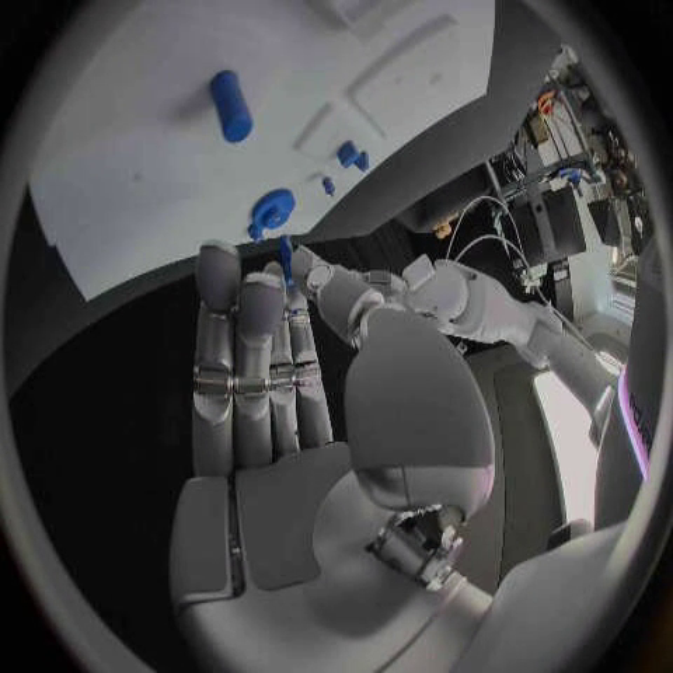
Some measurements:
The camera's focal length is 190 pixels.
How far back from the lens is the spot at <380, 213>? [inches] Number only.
21.3
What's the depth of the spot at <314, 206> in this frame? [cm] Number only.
30.2
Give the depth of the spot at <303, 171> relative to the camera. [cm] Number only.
19.8
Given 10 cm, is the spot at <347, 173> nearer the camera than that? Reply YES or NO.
NO
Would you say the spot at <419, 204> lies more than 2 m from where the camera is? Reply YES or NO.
NO
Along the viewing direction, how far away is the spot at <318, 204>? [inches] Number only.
11.8
